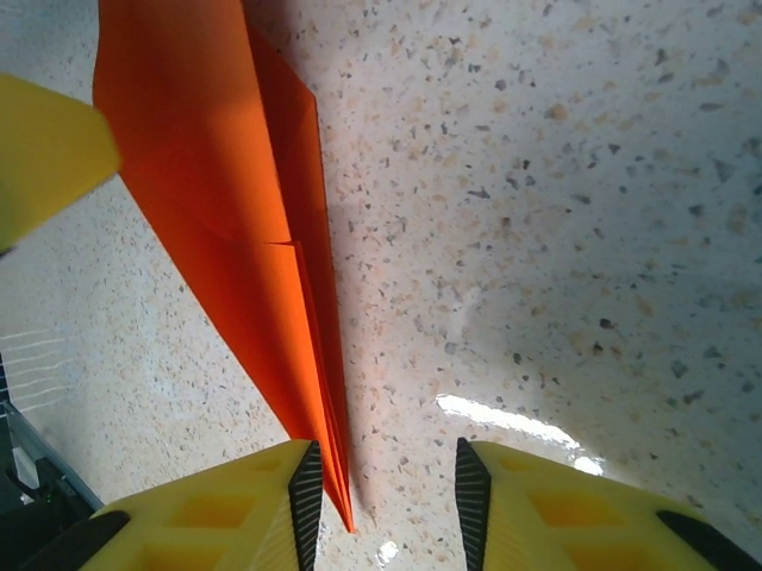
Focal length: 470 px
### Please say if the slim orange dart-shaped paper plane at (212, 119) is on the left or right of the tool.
The slim orange dart-shaped paper plane at (212, 119)? left.

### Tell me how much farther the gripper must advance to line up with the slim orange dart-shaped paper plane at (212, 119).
Looks like 0.079 metres.

